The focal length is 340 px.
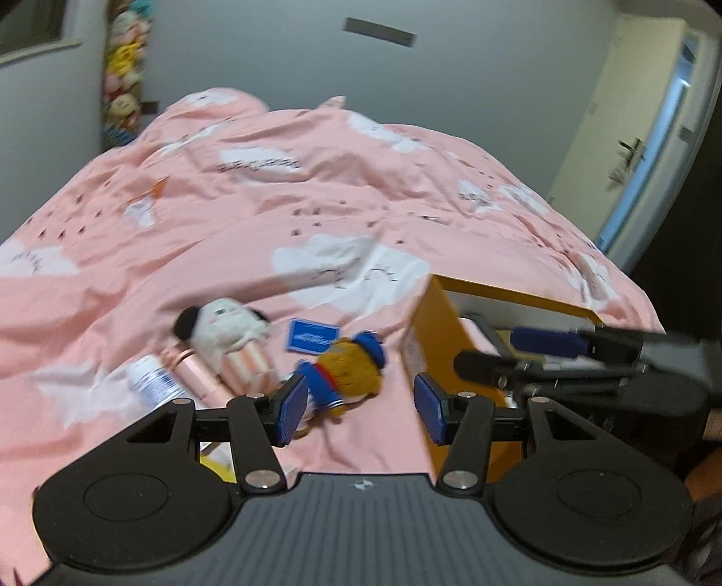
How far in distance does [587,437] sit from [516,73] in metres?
2.52

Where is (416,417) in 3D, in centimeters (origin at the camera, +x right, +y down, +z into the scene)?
(5.7, 12.4, 34.4)

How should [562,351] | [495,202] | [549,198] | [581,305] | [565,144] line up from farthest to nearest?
[549,198]
[565,144]
[495,202]
[581,305]
[562,351]

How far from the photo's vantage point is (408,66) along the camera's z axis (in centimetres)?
170.7

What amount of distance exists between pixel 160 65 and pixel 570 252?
230.7 centimetres

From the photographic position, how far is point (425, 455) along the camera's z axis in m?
0.31

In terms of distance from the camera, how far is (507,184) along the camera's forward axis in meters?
1.08

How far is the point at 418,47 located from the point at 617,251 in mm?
1845

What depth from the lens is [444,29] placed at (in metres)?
1.54

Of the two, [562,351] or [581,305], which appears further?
[581,305]

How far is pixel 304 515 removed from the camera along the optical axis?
0.05 meters

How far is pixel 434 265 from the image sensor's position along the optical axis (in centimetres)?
53.9

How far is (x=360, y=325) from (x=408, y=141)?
60.4 centimetres

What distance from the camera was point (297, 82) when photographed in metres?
1.69

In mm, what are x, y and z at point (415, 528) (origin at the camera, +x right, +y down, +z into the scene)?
(9, 39, 49)

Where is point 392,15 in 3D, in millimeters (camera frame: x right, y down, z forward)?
(177, -1720, 1469)

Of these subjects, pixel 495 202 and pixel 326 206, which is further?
pixel 495 202

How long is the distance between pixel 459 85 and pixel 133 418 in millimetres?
2341

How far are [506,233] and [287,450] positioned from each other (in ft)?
2.28

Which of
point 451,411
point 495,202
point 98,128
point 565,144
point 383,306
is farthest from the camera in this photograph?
point 565,144

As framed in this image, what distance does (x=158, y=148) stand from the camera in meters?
0.61

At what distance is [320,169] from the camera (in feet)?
2.29
